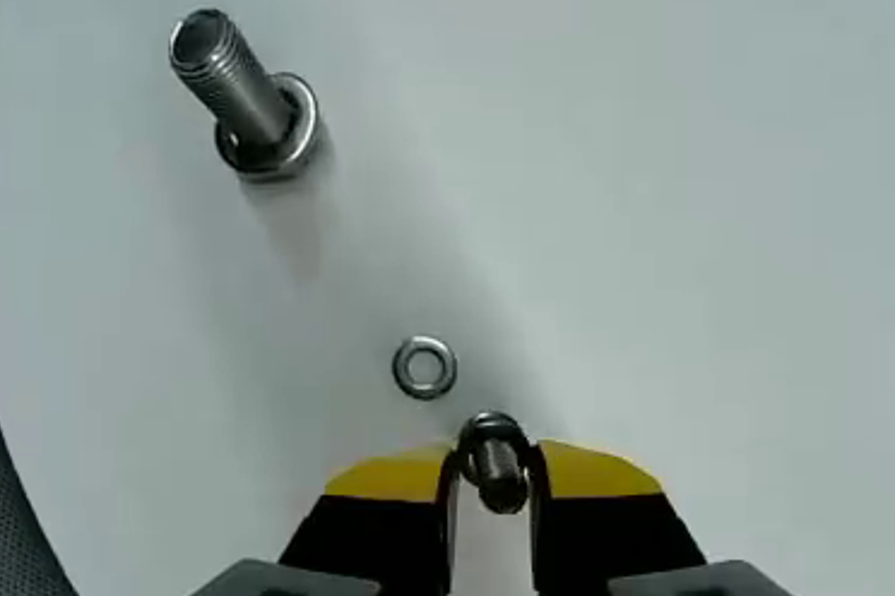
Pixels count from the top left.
Q: Any idea how wide the small steel washer at (422, 344) is, in cm? No need to be exact.
A: 2
Q: Depth to the small steel washer at (422, 344), please. [cm] No need to be exact.
A: 15
